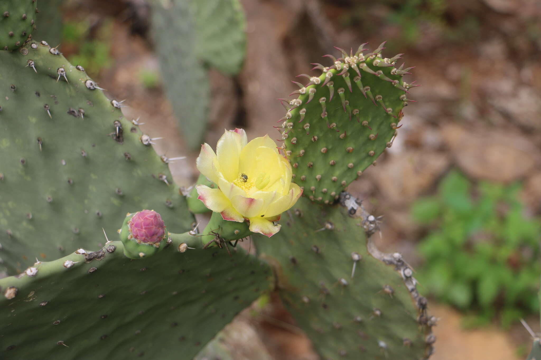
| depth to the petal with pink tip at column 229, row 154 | 38.9 centimetres |
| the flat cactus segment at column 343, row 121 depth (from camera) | 43.1 centimetres |
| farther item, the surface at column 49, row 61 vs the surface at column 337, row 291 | The surface at column 337, row 291 |
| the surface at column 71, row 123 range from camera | 47.1 centimetres |
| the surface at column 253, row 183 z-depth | 39.8 centimetres |
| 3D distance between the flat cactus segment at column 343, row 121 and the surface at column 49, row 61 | 22.0 centimetres |
